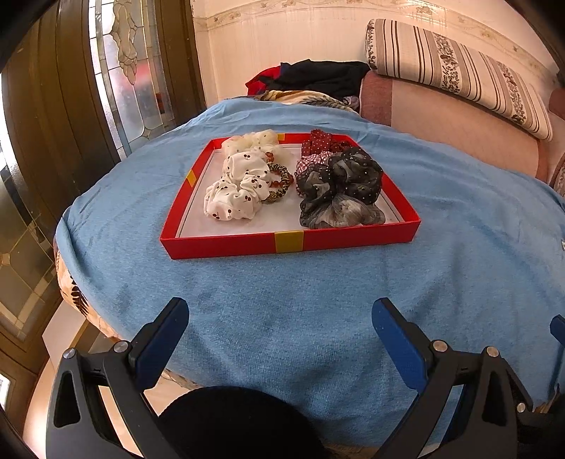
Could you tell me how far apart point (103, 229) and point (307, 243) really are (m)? around 0.307 meters
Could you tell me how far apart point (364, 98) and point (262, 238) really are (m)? around 0.677 meters
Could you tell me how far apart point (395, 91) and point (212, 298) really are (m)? around 0.733 meters
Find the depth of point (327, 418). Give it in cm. around 10.5 centimeters
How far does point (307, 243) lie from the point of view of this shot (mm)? around 199 millimeters
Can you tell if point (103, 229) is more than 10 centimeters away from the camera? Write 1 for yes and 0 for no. 1
